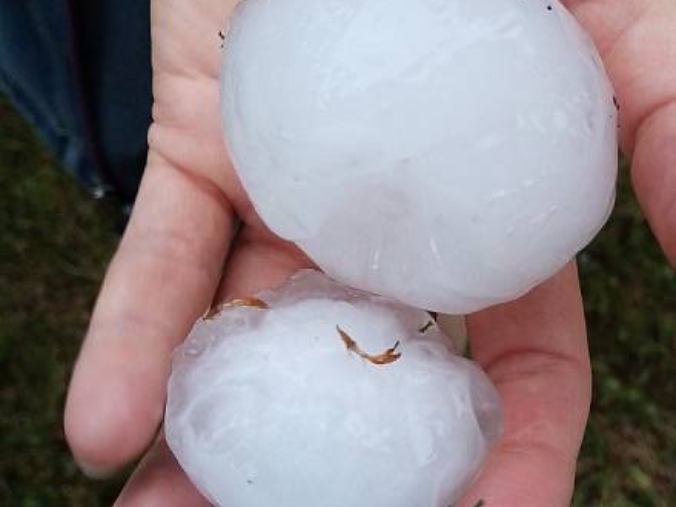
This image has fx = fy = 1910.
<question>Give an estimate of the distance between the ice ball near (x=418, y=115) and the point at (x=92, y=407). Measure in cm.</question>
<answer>7.0 cm</answer>
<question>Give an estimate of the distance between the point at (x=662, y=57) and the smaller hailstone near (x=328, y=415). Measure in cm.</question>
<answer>7.6 cm</answer>
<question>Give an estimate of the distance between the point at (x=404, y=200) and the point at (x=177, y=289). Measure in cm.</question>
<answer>4.7 cm</answer>
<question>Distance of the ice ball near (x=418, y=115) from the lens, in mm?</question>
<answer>290 mm</answer>
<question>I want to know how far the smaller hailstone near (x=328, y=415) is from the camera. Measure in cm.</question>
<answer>30.0 cm</answer>
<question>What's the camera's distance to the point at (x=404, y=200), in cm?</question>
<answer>29.5 cm</answer>
